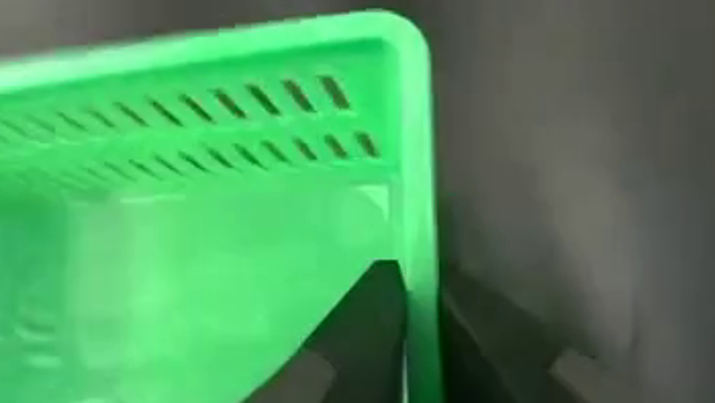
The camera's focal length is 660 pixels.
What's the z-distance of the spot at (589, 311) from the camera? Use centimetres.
15.2 cm

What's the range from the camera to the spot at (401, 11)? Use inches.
6.9 in

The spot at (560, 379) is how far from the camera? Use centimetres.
6.7 cm

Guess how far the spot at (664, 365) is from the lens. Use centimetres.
14.7 cm

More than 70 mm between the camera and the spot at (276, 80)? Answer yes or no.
yes

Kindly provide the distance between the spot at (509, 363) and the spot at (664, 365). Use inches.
3.7 in

